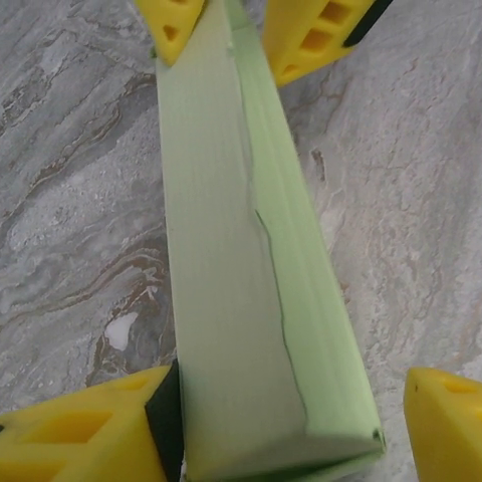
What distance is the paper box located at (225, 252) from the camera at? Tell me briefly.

Close to 0.098 m.

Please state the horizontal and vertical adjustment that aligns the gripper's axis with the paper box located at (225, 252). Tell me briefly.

Translate 0.017 m to the left and 0.027 m up.

